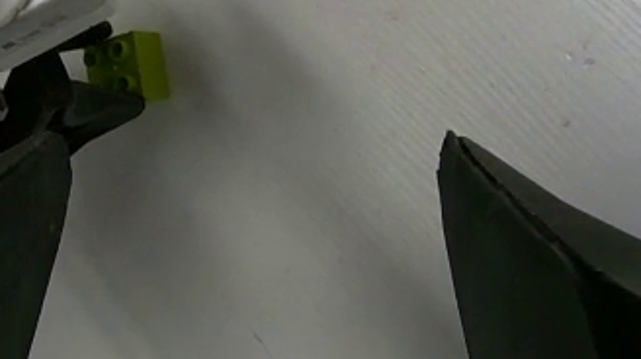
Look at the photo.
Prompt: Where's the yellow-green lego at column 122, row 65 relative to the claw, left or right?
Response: left

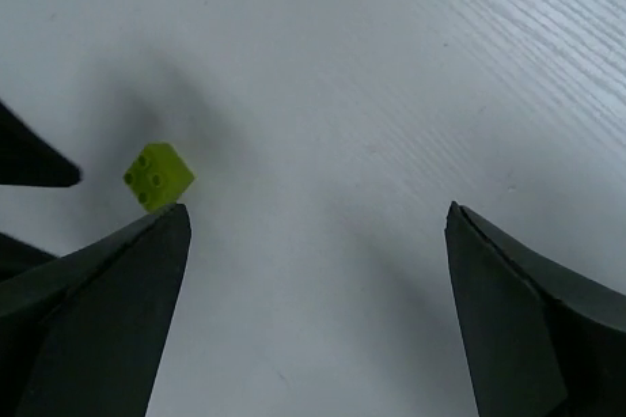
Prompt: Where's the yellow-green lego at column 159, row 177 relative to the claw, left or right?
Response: left

